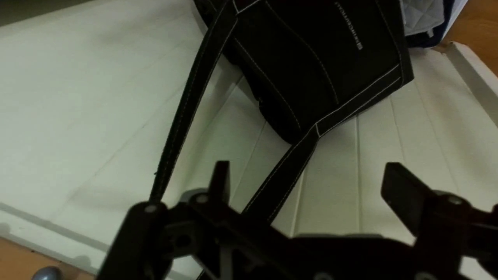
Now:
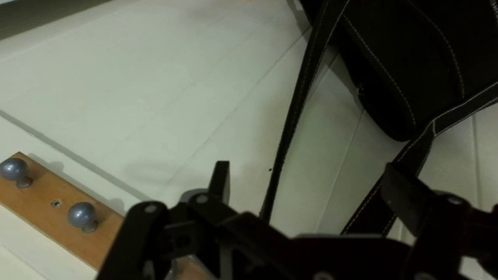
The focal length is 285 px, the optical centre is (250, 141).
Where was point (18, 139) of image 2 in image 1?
out of view
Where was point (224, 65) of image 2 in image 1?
[133, 86]
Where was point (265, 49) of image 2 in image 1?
[176, 70]
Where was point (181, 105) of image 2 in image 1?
[85, 126]
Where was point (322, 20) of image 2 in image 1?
[208, 42]
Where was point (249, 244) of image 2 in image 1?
on the gripper
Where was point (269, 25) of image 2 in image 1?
[181, 47]
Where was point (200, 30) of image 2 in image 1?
[108, 53]
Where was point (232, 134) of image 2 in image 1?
[139, 150]
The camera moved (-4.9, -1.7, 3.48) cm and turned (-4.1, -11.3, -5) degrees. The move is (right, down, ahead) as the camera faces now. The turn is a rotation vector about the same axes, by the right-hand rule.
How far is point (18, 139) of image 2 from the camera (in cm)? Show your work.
Same point in image 1: out of view, so can't triangulate
Estimated depth: about 30.6 cm
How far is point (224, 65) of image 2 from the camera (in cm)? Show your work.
Same point in image 1: (133, 86)
Lens distortion: small
With the camera's turn undone = (133, 86) rotated by (4.1, 11.3, 5) degrees = (199, 61)
Shift in x = 199 - 224 = -25 px
Pixels from centre = 199 - 250 = -51 px
Depth = (focal length * move right - pixels from centre * move ahead) / shift = (285 * (-4.9) - (-51) * 3.48) / (-25) = (-1396.5 - (-177.48)) / (-25) = -1219.02 / (-25) = 48.8 cm
